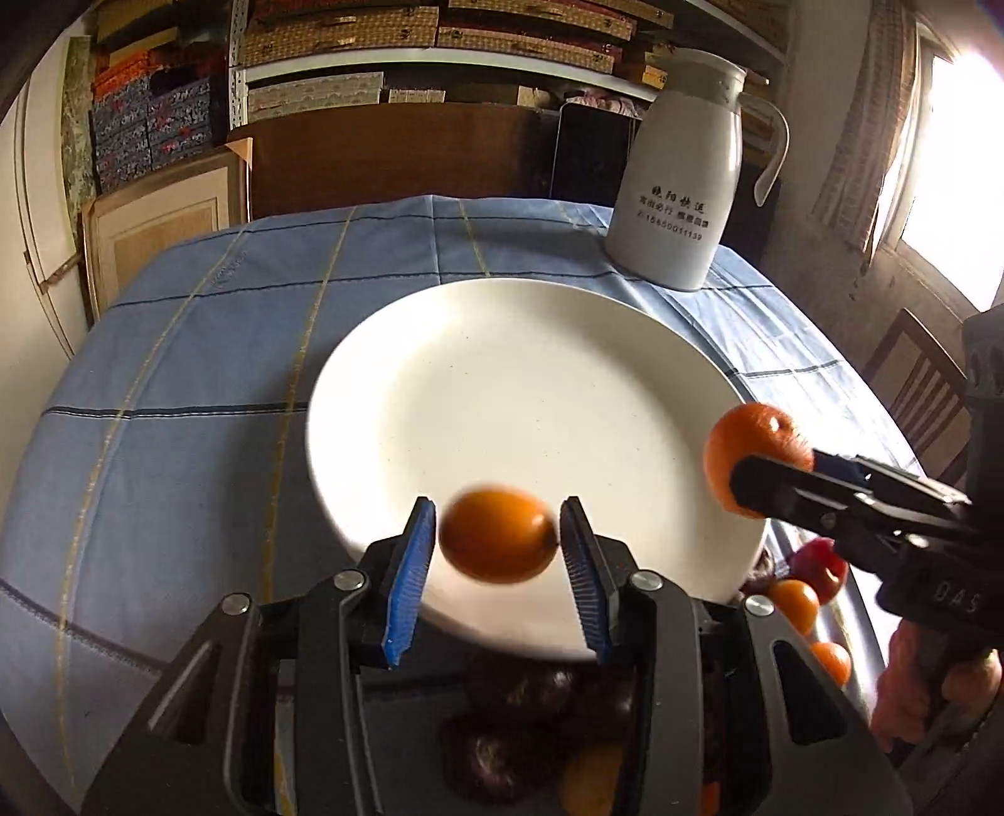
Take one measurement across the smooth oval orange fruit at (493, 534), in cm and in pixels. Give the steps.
Real size ≈ 3.6 cm
Edge pixels: (438, 534), (556, 534)
Size in the image = 556 - 438 = 118 px
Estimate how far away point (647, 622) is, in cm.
6.6
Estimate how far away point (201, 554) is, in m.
0.143
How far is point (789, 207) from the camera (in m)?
1.021
